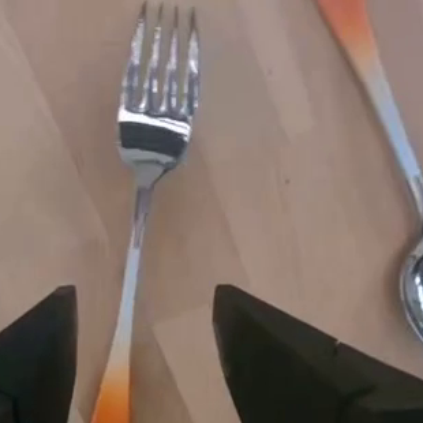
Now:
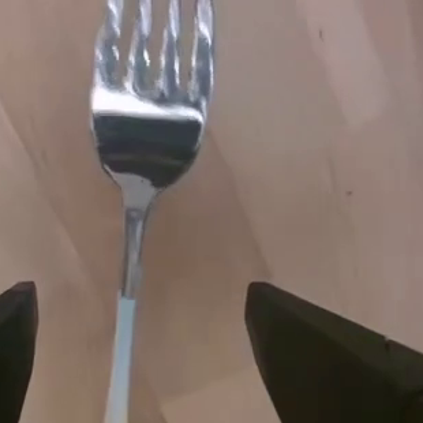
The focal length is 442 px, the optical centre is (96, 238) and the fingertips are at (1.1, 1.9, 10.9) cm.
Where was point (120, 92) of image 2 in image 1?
[137, 109]
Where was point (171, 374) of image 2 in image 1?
[162, 299]
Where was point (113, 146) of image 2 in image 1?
[130, 144]
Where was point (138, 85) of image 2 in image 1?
[149, 105]
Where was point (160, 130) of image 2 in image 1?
[162, 135]
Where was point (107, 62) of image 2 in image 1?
[129, 86]
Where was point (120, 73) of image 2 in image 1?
[138, 95]
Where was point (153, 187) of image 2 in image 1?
[155, 173]
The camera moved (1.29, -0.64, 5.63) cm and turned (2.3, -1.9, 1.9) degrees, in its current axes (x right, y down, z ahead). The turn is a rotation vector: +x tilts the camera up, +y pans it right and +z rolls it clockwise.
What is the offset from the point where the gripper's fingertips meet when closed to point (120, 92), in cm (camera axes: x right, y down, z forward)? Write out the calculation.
In image 1: (137, 109)
Lens distortion: small
Without the rotation = (137, 109) rotated by (-2.3, 1.9, -1.9) degrees = (147, 126)
Disparity in y = 126 − 92 = 34 px
Pixels from centre = 126 − 238 = -112 px
Depth = (focal length × move down − pixels from centre × move ahead) / disparity = (442 × (-0.64) − (-112) × 5.63) / 34 = (-282.88 − (-630.56)) / 34 = 347.68 / 34 = 10.2 cm
Right of the camera = (x − centre x) × depth / focal length = (120 − 96) × 10.2 / 442 = 0.6 cm
Down from the camera = (y − centre y) × depth / focal length = (92 − 238) × 10.2 / 442 = -3.4 cm
From the fingertips = (right, down, depth) − fingertips = (0.6, -3.4, 10.2) − (1.1, 1.9, 10.9) = (-0.5, -5.3, -0.7) cm
Would closing now pinch that exact spot? no
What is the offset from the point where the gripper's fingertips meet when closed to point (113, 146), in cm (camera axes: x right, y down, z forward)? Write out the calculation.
In image 1: (130, 144)
Lens distortion: small
Without the rotation = (130, 144) rotated by (-2.3, 1.9, -1.9) degrees = (142, 161)
Disparity in x = 142 − 113 = 29 px
Pixels from centre = 142 − 96 = 46 px
Depth = (focal length × move right − pixels from centre × move ahead) / disparity = (442 × 1.29 − 46 × 5.63) / 29 = (570.18 − 258.98) / 29 = 311.2 / 29 = 10.7 cm
Right of the camera = (x − centre x) × depth / focal length = (113 − 96) × 10.7 / 442 = 0.4 cm
Down from the camera = (y − centre y) × depth / focal length = (146 − 238) × 10.7 / 442 = -2.2 cm
From the fingertips = (right, down, depth) − fingertips = (0.4, -2.2, 10.7) − (1.1, 1.9, 10.9) = (-0.7, -4.1, -0.2) cm
Would closing now pinch that exact spot? no
